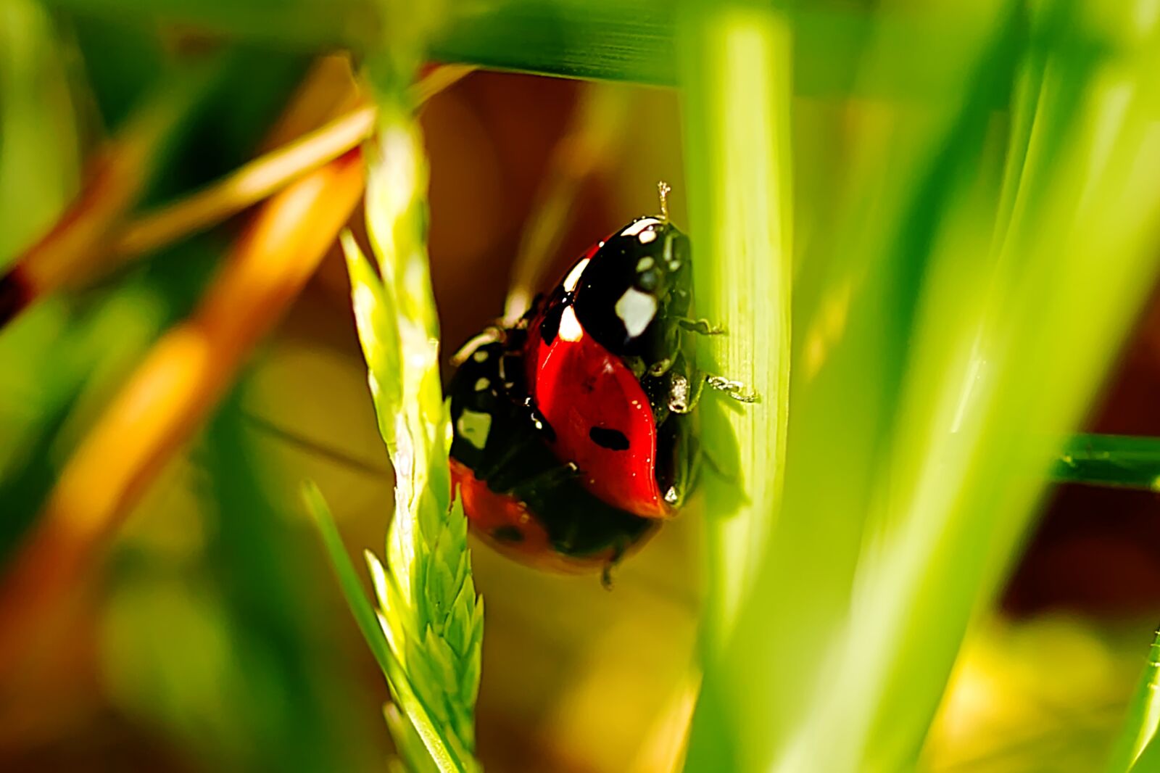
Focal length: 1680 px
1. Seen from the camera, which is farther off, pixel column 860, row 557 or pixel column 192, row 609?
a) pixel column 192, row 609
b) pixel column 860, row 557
a)
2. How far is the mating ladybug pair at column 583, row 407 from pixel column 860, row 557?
1.2 centimetres
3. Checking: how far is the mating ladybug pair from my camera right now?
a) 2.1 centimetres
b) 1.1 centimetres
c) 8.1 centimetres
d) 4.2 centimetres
d)
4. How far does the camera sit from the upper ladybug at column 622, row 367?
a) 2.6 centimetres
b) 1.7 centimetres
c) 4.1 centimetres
c)
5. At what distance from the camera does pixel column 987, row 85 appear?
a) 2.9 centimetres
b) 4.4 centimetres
a)
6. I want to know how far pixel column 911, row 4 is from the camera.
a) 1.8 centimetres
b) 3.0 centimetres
b)
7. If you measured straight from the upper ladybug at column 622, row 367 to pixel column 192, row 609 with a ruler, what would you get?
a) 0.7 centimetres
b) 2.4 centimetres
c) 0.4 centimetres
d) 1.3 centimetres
b)
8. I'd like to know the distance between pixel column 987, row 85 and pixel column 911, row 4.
0.2 centimetres
